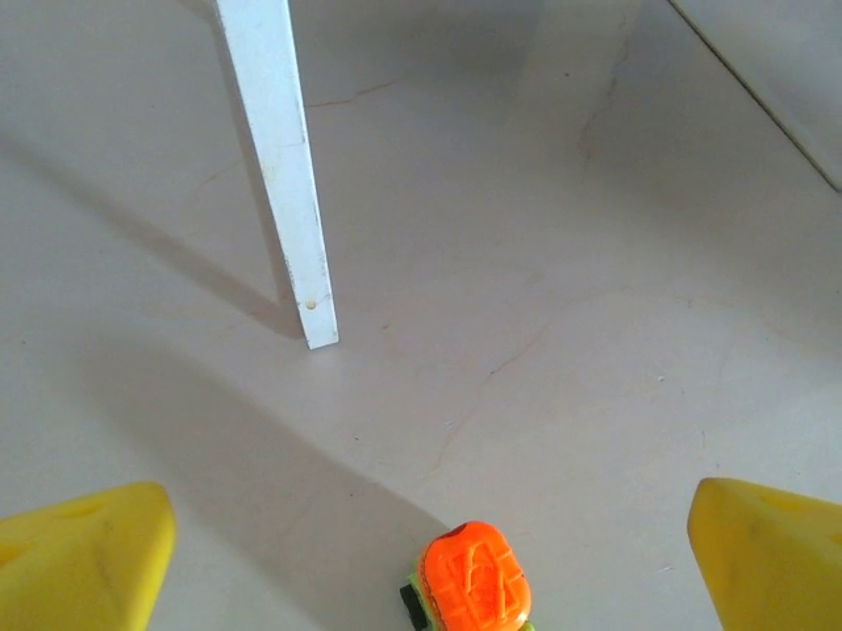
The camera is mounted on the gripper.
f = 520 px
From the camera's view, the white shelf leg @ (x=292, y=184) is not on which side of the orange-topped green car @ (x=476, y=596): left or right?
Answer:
right
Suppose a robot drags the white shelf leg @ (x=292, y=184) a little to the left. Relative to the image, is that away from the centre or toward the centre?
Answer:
away from the centre
